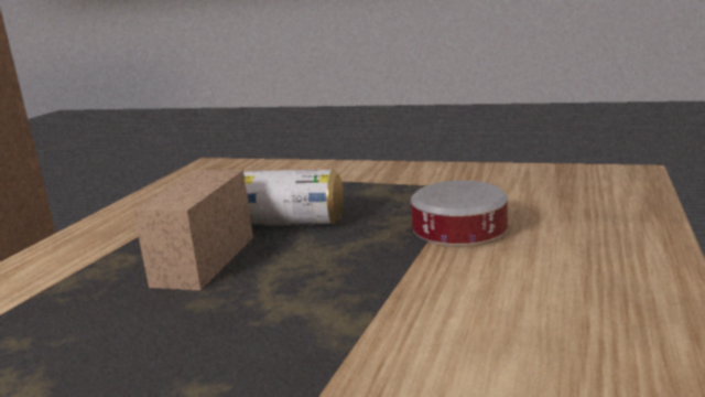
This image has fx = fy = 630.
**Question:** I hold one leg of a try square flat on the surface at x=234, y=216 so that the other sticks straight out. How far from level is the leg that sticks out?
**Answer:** approx. 0 deg

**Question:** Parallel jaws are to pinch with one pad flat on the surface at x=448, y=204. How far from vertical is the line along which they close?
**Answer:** approx. 2 deg

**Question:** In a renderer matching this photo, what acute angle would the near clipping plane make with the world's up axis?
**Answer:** approx. 19 deg

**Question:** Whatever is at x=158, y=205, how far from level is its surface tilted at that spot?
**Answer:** approx. 2 deg

